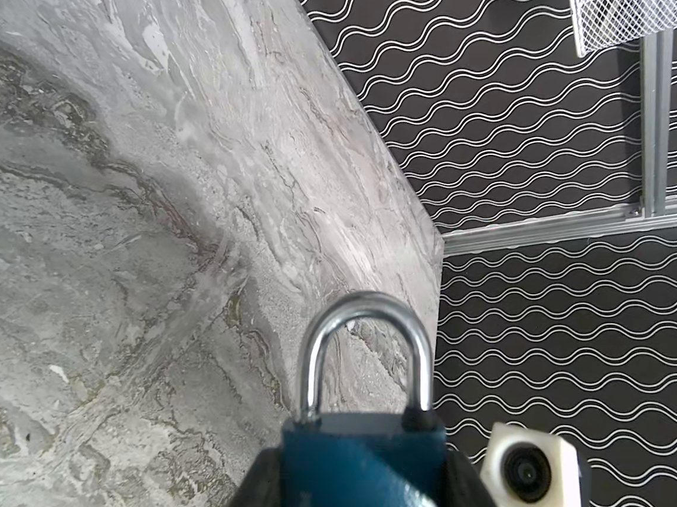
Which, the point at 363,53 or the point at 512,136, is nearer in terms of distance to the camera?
the point at 363,53

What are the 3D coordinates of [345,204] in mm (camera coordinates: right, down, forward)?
(12, -65, 554)

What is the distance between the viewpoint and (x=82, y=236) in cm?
27.9

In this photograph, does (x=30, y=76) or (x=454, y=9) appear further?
(x=454, y=9)

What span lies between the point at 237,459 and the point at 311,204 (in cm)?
26.8

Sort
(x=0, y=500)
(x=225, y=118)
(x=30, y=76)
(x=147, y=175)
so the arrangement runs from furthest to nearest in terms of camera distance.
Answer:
(x=225, y=118)
(x=147, y=175)
(x=30, y=76)
(x=0, y=500)

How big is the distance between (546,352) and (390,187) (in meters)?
0.396

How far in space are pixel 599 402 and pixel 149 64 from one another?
2.394 feet

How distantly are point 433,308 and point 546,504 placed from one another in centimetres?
63.4

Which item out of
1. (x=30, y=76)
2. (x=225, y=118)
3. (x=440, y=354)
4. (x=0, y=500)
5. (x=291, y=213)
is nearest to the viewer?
(x=0, y=500)

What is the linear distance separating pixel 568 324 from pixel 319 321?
0.740 meters

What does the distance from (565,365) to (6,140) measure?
0.760 m

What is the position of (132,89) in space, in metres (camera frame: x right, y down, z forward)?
(-0.159, -0.120, 0.319)

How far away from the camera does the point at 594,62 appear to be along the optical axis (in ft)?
1.728

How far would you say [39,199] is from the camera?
0.261 m

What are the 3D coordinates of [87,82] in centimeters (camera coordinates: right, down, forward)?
(-17.7, -11.4, 29.2)

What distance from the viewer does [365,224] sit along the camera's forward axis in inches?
23.40

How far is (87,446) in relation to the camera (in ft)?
0.883

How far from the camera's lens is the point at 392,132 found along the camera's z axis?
70.4 cm

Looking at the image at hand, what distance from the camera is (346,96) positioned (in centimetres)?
59.0

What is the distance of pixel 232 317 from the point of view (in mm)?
374

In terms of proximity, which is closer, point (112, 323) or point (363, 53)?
point (112, 323)

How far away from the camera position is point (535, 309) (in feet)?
2.427
